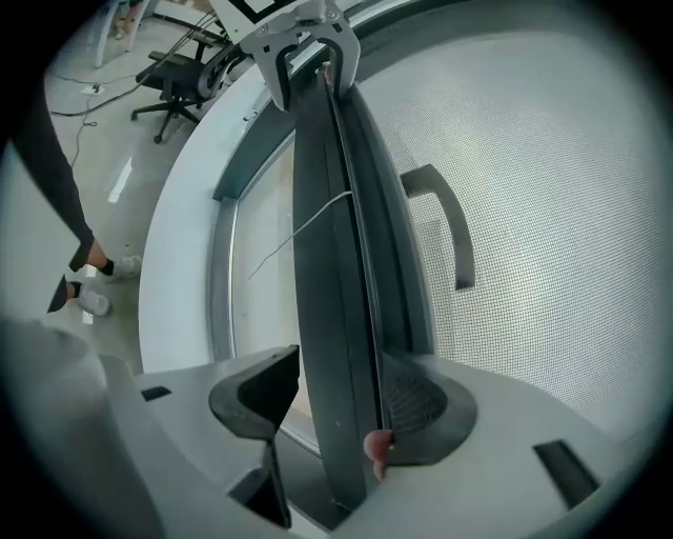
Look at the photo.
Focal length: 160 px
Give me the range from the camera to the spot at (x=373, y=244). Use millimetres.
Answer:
about 120 mm
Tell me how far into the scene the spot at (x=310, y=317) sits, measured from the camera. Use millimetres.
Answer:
about 147 mm
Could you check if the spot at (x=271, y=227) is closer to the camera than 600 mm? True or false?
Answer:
true
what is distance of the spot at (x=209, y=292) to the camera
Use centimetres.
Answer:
about 56.5 cm
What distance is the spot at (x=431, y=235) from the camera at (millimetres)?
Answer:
about 154 mm
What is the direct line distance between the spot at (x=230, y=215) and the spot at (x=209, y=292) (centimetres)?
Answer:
about 37.0 cm
